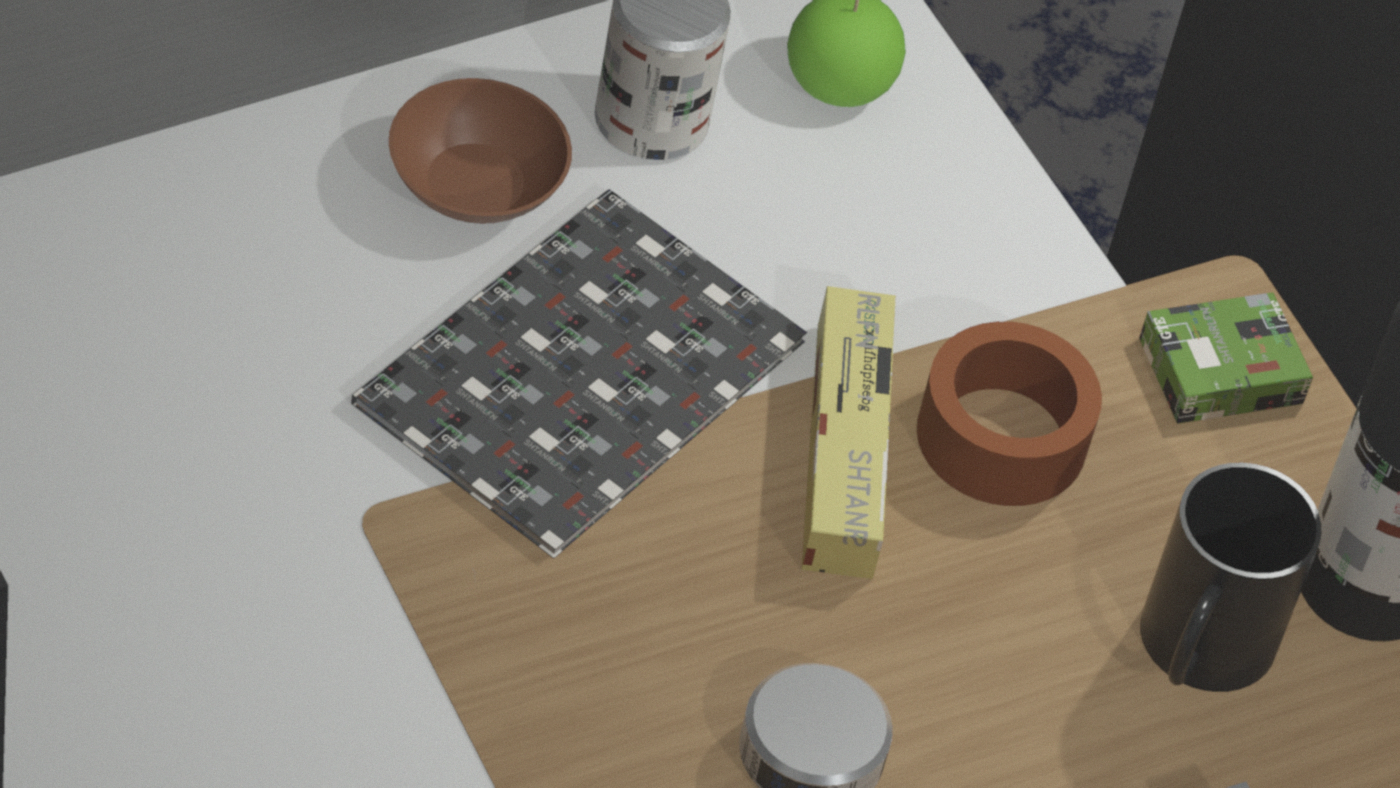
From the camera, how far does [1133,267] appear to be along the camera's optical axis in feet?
11.785

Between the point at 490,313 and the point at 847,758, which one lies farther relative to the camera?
the point at 490,313

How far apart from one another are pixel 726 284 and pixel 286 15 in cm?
32.1

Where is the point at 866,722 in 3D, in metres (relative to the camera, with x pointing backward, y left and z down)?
(-2.651, -0.095, 0.188)

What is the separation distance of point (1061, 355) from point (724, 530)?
0.780ft

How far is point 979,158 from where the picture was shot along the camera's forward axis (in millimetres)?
2988

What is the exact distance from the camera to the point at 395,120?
2894 mm

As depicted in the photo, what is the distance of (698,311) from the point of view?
286.1 cm

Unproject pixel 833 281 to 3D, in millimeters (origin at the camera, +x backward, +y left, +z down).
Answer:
(-2905, -84, -70)

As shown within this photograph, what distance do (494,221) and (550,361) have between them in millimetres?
105

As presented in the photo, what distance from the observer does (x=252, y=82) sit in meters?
2.919

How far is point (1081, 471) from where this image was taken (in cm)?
283.4

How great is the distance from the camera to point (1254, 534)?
2.747 metres

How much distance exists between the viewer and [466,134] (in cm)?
293.2

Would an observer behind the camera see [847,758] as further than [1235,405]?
No

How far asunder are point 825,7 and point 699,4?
10.9cm

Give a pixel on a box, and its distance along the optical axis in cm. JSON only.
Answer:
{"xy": [849, 433], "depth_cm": 277.7}

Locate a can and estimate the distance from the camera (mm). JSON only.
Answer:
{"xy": [660, 75], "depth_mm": 2883}
